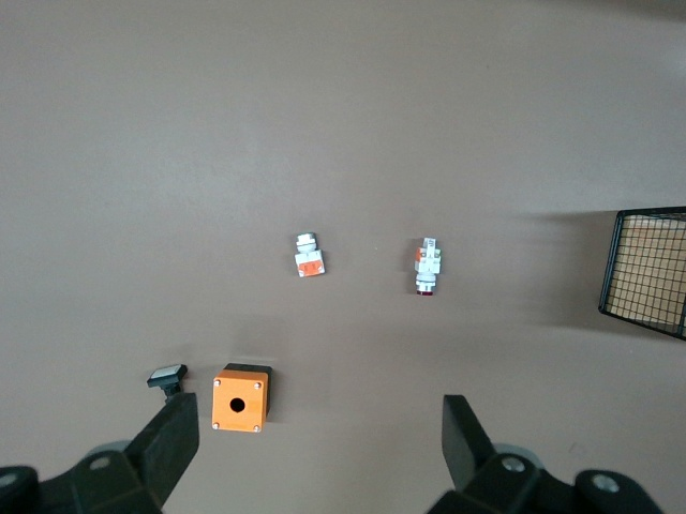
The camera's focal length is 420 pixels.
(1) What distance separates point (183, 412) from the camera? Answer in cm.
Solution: 13.8 centimeters
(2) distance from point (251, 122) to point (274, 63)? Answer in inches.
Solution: 3.6 inches
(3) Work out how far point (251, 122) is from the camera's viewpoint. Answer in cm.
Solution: 61.6 centimeters
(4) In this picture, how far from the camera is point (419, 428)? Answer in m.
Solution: 0.655 meters
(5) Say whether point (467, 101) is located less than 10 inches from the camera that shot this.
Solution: no
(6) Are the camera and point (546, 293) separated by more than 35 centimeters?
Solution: yes
